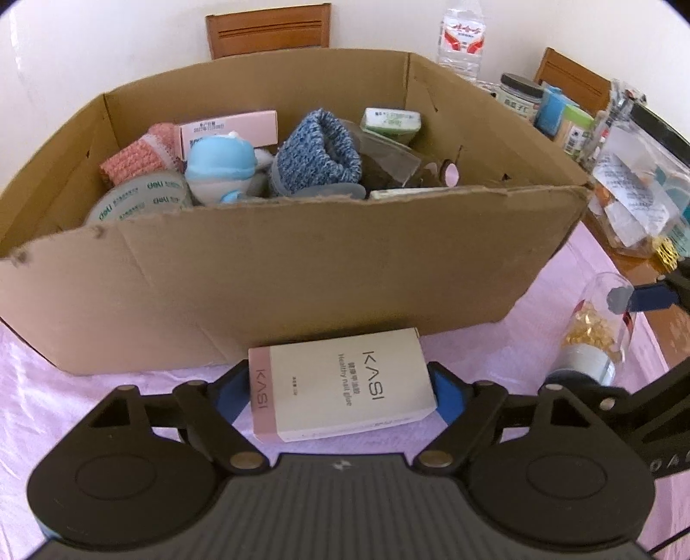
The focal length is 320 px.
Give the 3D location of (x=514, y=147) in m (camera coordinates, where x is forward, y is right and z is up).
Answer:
(0.149, 0.097, 0.079)

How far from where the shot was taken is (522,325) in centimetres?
18.3

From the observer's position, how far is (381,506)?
4.6 centimetres

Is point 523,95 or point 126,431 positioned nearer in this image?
point 126,431

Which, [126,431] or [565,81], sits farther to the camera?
[565,81]

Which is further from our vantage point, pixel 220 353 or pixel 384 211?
pixel 220 353

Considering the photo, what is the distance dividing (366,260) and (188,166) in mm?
138

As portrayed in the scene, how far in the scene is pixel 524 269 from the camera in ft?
0.451

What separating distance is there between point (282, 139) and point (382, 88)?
10.5 centimetres

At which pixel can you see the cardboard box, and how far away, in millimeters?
[302, 267], 102 millimeters

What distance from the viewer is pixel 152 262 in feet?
0.280

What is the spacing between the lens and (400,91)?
25.5 cm

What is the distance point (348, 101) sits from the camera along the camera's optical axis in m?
0.257

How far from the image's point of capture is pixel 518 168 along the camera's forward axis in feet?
0.494

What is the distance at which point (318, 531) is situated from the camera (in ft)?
0.133

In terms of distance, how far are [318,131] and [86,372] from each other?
0.202 m

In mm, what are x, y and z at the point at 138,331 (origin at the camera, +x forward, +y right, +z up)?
(114, -85, -17)

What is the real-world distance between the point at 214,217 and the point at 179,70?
0.746 feet

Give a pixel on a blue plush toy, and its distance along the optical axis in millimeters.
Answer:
[220,168], 169 millimeters
